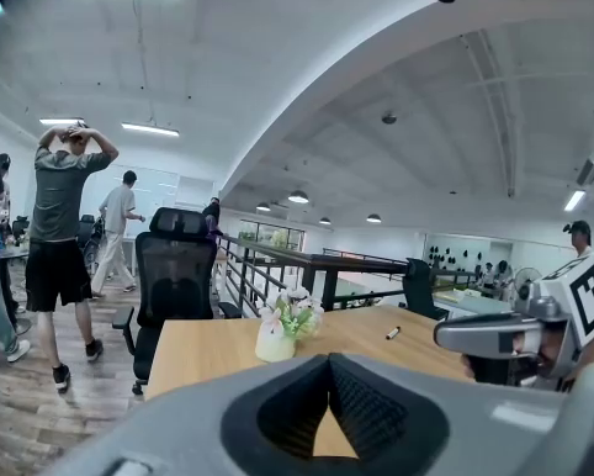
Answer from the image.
From where this photo was taken, how far away is the black office chair at x=175, y=281 (meters)? Answer in a sentence.
Answer: The distance from the camera to the black office chair at x=175, y=281 is 1.10 m.
Quick one: depth of point x=201, y=274 (meters)? Answer in a sentence.
Answer: Relative to the camera, point x=201, y=274 sits at a depth of 1.20 m.
Give me the depth of point x=404, y=199. I need it in meters. Answer in a sentence.
Answer: The distance between the lens and point x=404, y=199 is 5.59 m.
What is the distance between the camera and point x=207, y=352 (meters)? Answer in a sentence.
Answer: Along the camera's viewing axis, point x=207, y=352 is 0.42 m out.
Which of point x=203, y=263 or point x=232, y=153 is the shorter distance from the camera? Answer in a sentence.
Answer: Depth-wise, of point x=203, y=263 and point x=232, y=153, the nearer is point x=203, y=263.
What's the depth of point x=244, y=268 in this frame (meters)? Answer in a sentence.
Answer: The scene depth at point x=244, y=268 is 2.04 m.
Estimate how far from the lens point x=427, y=313 is. I need it in meters. Answer in a sentence.
Answer: The scene depth at point x=427, y=313 is 1.11 m.
How far do you reckon point x=404, y=199 is from the black office chair at x=175, y=281 (meters)? Answer in a sentence.
Answer: Point x=404, y=199 and the black office chair at x=175, y=281 sit about 6.46 m from each other.
